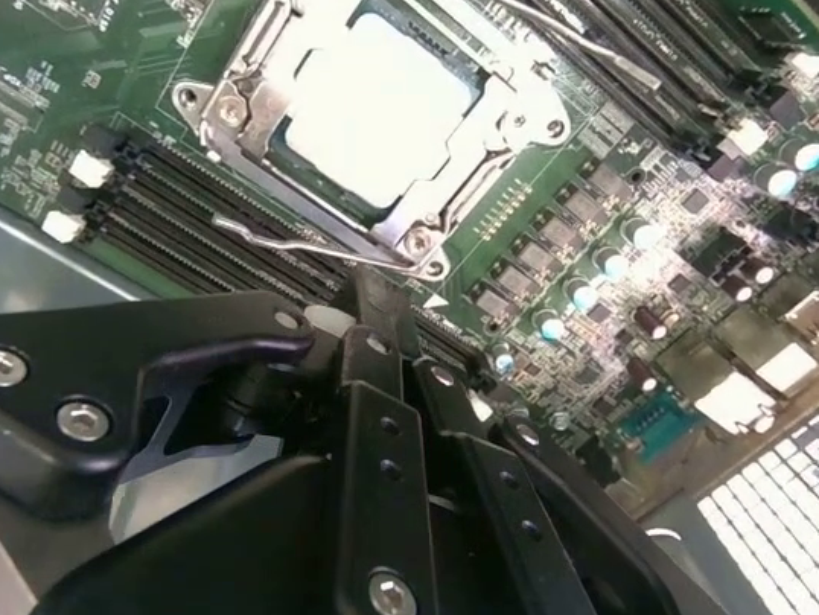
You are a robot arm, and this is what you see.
Query: Looking at the cpu, how wide is it? I need it in millimetres.
Result: 49 millimeters
